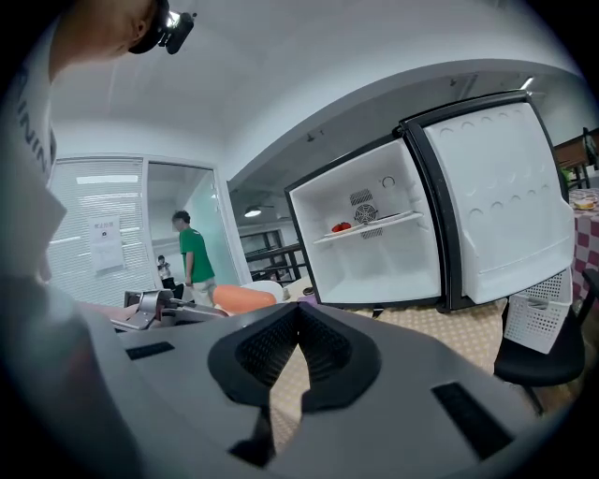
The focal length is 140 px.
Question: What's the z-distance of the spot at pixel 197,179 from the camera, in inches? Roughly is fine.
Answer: 58 inches

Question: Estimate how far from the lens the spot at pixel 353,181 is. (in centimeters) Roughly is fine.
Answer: 49 centimeters

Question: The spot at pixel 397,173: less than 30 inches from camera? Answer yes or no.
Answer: yes

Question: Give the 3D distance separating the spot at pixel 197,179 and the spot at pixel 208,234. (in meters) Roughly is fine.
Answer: 0.72 meters

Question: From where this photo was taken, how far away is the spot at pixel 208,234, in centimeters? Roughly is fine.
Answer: 159 centimeters

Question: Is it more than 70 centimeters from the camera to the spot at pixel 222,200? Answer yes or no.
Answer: yes

